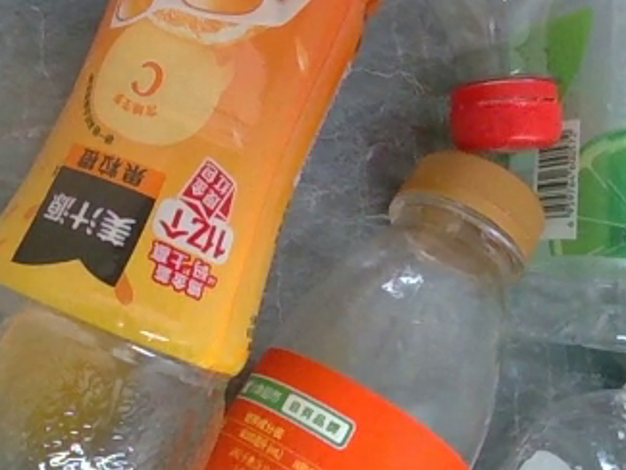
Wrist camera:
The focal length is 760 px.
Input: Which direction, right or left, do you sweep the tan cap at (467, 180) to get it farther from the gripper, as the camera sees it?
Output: right
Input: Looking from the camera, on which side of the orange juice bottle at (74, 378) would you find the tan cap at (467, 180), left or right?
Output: right
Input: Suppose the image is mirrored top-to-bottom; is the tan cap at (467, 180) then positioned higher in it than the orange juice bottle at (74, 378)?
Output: no
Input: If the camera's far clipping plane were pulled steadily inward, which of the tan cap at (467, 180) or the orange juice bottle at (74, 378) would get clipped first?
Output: the tan cap
